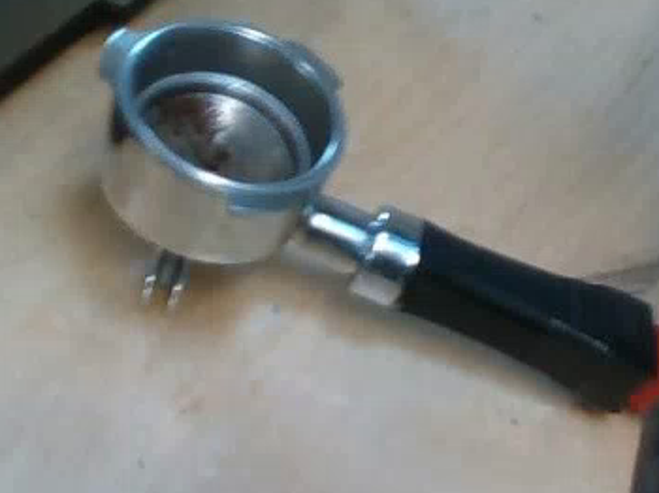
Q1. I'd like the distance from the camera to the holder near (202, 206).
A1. 26.8 centimeters

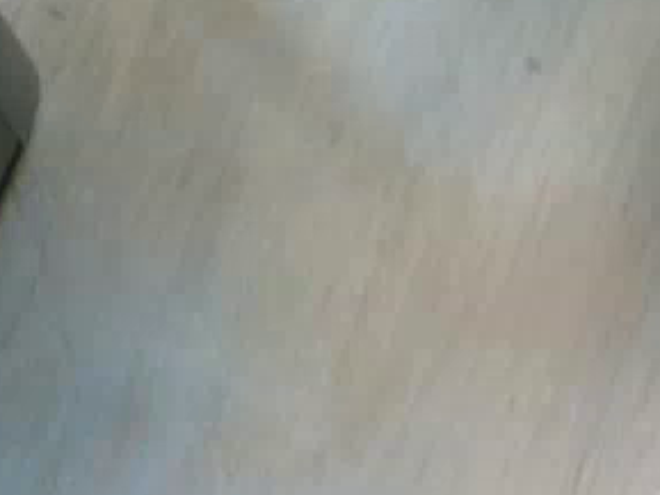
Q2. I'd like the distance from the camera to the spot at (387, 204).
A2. 32.8 centimeters

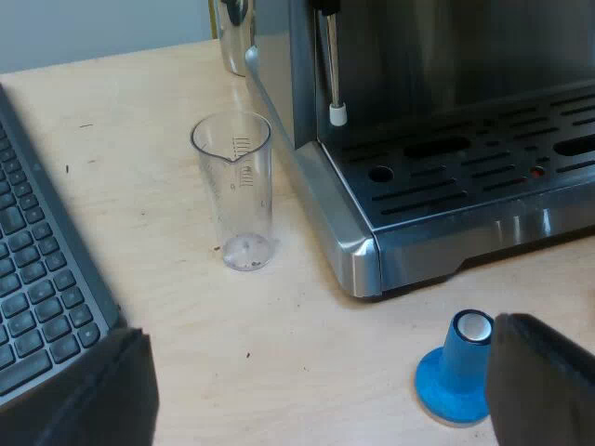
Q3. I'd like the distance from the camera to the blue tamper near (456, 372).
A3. 32.7 centimeters

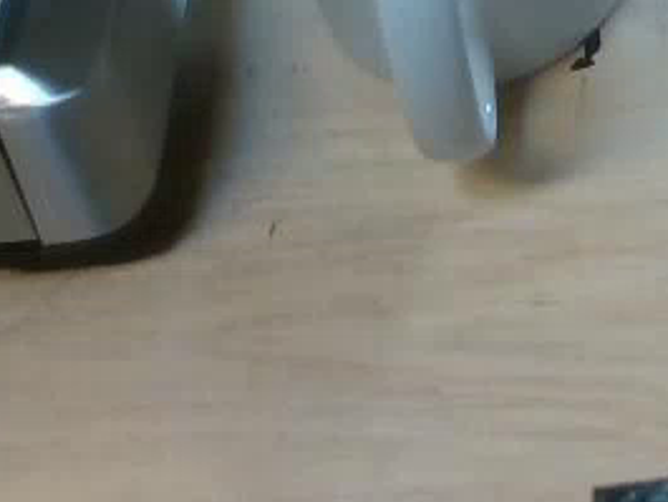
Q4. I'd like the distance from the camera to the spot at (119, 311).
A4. 36.0 centimeters

